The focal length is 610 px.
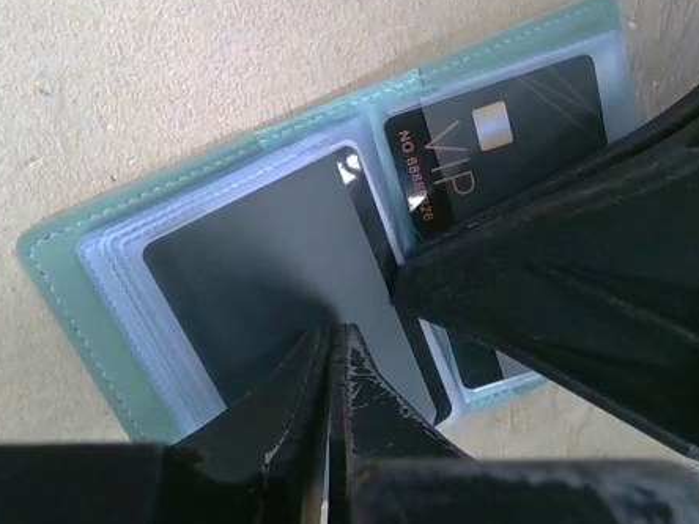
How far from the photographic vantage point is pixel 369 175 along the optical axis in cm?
15.5

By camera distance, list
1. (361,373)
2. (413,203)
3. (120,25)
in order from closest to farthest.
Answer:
(361,373) → (120,25) → (413,203)

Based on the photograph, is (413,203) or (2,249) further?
(413,203)

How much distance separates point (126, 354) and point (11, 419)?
0.099ft

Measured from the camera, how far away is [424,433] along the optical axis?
0.084 meters

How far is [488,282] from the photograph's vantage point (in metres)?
0.143

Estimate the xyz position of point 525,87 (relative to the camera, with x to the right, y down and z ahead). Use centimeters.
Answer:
(4.6, -4.6, 15.8)

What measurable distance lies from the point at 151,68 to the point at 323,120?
1.62 inches

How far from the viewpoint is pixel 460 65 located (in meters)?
0.155

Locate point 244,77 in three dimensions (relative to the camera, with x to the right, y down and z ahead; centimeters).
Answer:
(-2.4, -4.3, 14.2)

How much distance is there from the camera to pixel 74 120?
133 millimetres

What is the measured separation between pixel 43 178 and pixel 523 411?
0.157 meters

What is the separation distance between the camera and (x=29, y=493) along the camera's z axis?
32mm

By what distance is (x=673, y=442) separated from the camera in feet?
0.422

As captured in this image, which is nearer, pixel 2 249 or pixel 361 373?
pixel 361 373

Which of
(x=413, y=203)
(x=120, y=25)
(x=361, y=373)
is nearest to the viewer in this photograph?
(x=361, y=373)

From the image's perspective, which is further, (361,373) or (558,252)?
(558,252)

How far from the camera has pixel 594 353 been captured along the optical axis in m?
0.139

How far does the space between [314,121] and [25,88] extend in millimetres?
63

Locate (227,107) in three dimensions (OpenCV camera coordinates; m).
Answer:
(-0.028, -0.036, 0.143)

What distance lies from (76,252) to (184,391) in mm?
44

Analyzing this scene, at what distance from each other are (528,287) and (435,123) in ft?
0.156

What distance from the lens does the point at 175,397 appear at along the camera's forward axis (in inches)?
6.22
